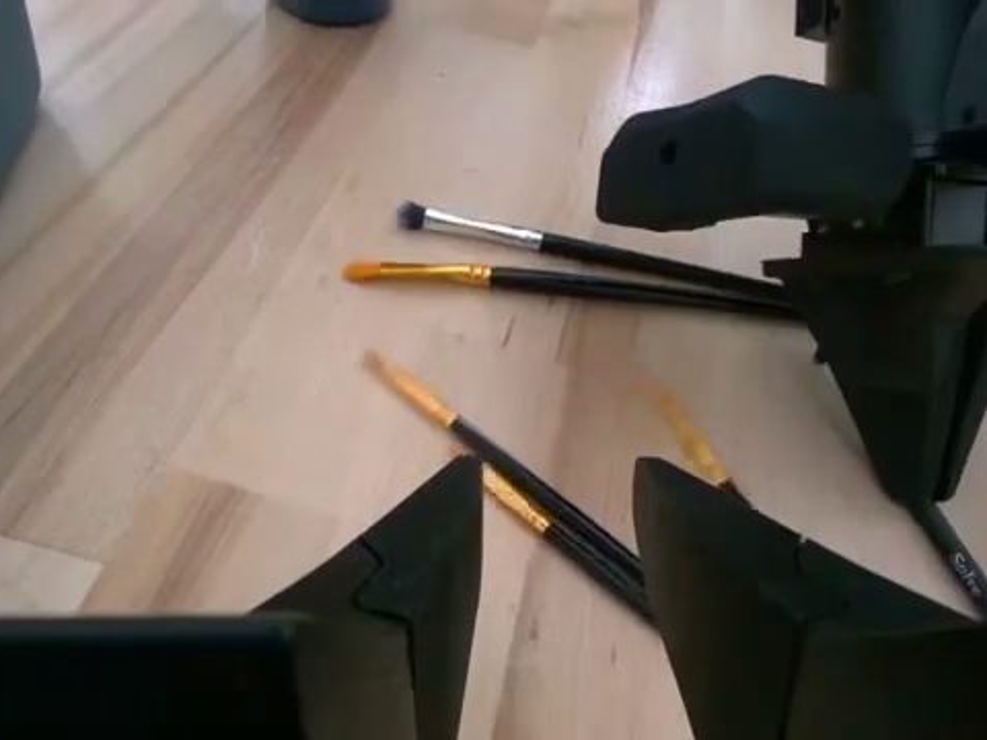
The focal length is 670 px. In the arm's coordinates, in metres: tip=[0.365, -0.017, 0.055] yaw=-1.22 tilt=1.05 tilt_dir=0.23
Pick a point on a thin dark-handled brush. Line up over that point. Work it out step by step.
Thin dark-handled brush: pixel (566, 514)
Spot straight below the gripper: (496, 616)
Offset right in the image ≈ 0.018 m
Offset up in the image ≈ 0.026 m
Image right, in the arm's axes = (cos(yaw), sin(yaw)) = (cos(-1.22), sin(-1.22)) = (0.344, -0.939)
Image up, in the arm's axes = (-sin(yaw), cos(yaw)) = (0.939, 0.344)
Move = offset right * image right + offset up * image up = 0.018 * (0.344, -0.939) + 0.026 * (0.939, 0.344) = (0.031, -0.008) m
Goal = tip + move = (0.365, -0.017) + (0.031, -0.008) = (0.396, -0.025) m
Length of the move = sqrt(0.031^2 + (-0.008)^2) = 0.032 m
Lined up before moving (within 0.02 m)? 0.032 >= 0.02, so no
